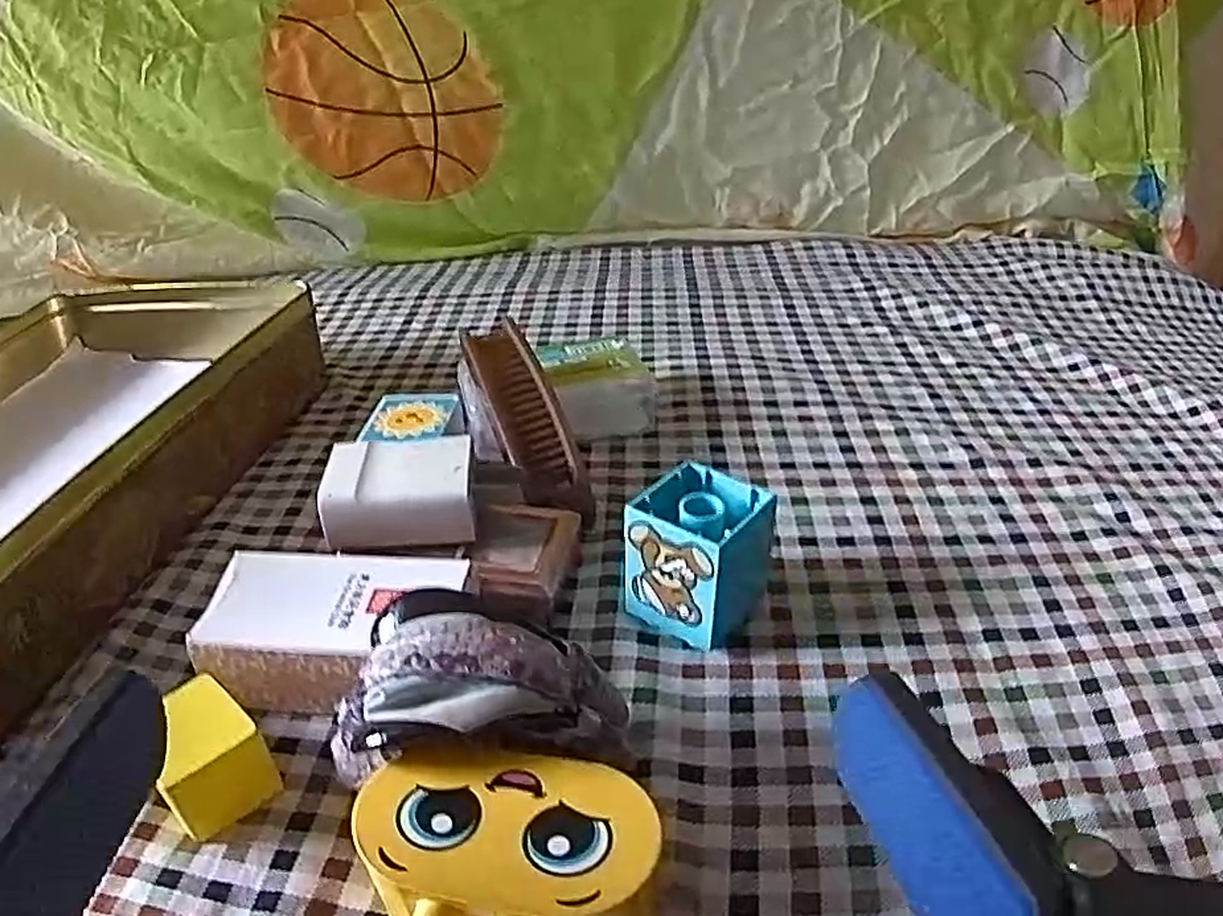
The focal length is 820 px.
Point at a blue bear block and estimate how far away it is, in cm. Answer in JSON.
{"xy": [694, 551], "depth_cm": 20.5}
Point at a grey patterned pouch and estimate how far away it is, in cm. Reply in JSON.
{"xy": [476, 684], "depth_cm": 16.0}
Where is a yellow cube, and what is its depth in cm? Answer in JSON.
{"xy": [218, 756], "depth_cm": 17.4}
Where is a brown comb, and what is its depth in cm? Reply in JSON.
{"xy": [522, 413], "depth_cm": 29.8}
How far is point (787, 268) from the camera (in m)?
0.488
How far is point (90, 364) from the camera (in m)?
0.449
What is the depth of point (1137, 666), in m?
0.181
